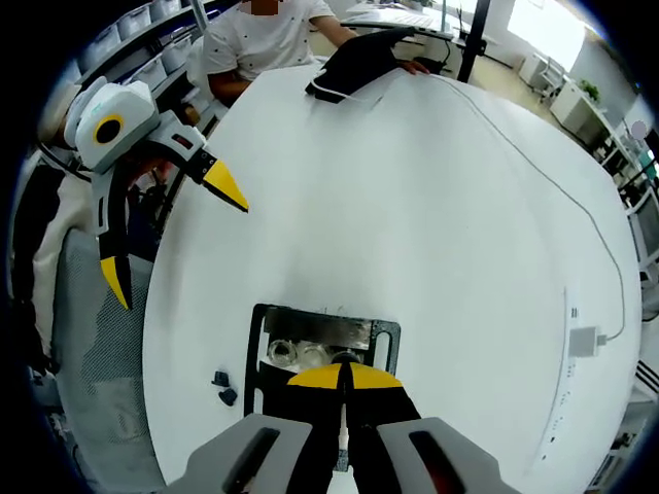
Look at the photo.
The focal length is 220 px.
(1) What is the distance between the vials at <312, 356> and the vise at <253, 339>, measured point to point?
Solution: 0.080 metres
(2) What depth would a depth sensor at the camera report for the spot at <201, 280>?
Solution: 0.212 metres
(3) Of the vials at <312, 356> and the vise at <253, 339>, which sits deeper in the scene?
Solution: the vise
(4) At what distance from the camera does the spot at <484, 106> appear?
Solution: 0.283 metres
